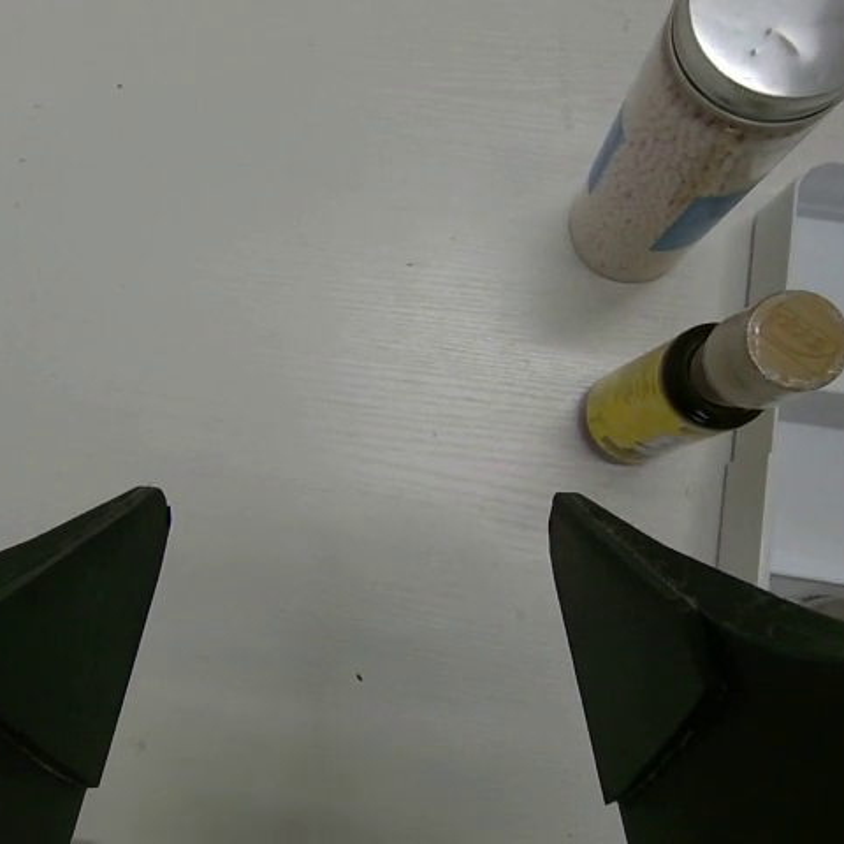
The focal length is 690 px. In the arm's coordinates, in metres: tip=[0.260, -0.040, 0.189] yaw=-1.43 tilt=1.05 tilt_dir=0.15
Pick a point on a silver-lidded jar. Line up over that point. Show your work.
Silver-lidded jar: at (737, 78)
Where the gripper would land: (374, 526)
Error right in the image: about 0.106 m
Error up in the image: about 0.122 m
Image right, in the arm's axes = (cos(yaw), sin(yaw)) = (cos(-1.43), sin(-1.43)) = (0.140, -0.990)
Image up, in the arm's axes = (-sin(yaw), cos(yaw)) = (0.990, 0.140)
Move = error right * image right + error up * image up = 0.106 * (0.140, -0.990) + 0.122 * (0.990, 0.140) = (0.136, -0.088) m
Goal = tip + move = (0.260, -0.040) + (0.136, -0.088) = (0.396, -0.128) m
Length of the move = sqrt(0.136^2 + (-0.088)^2) = 0.162 m
Lined up to begin with (within 0.02 m)? 0.162 >= 0.02, so no
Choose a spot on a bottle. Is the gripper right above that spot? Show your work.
Bottle: at (702, 385)
Where the gripper would land: (374, 526)
Error right in the image: about 0.104 m
Error up in the image: about 0.040 m
Image right, in the arm's axes = (cos(yaw), sin(yaw)) = (cos(-1.43), sin(-1.43)) = (0.140, -0.990)
Image up, in the arm's axes = (-sin(yaw), cos(yaw)) = (0.990, 0.140)
Move = error right * image right + error up * image up = 0.104 * (0.140, -0.990) + 0.040 * (0.990, 0.140) = (0.054, -0.097) m
Goal = tip + move = (0.260, -0.040) + (0.054, -0.097) = (0.314, -0.137) m
Length of the move = sqrt(0.054^2 + (-0.097)^2) = 0.111 m
Lined up (within 0.02 m)? 0.111 >= 0.02, so no
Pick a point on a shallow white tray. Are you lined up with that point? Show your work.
Shallow white tray: at (839, 484)
Where the gripper would land: (374, 526)
Error right in the image: about 0.215 m
Error up in the image: about 0.019 m
Image right, in the arm's axes = (cos(yaw), sin(yaw)) = (cos(-1.43), sin(-1.43)) = (0.140, -0.990)
Image up, in the arm's axes = (-sin(yaw), cos(yaw)) = (0.990, 0.140)
Move = error right * image right + error up * image up = 0.215 * (0.140, -0.990) + 0.019 * (0.990, 0.140) = (0.049, -0.210) m
Goal = tip + move = (0.260, -0.040) + (0.049, -0.210) = (0.309, -0.250) m
Length of the move = sqrt(0.049^2 + (-0.210)^2) = 0.216 m
Lined up (within 0.02 m)? 0.216 >= 0.02, so no
